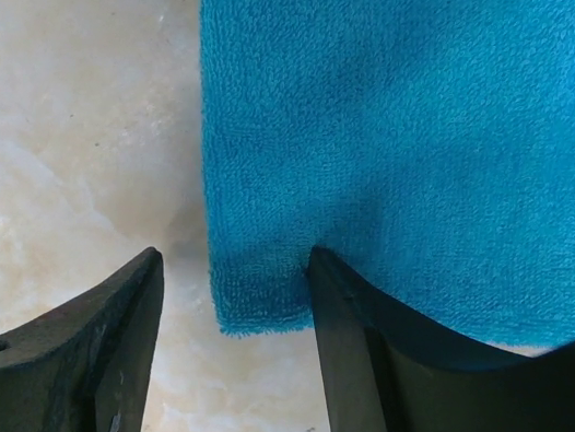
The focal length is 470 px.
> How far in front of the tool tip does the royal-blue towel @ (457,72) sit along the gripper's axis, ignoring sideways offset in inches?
About 0.9 inches, forward only.
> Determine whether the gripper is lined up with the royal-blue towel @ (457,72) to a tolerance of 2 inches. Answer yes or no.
no
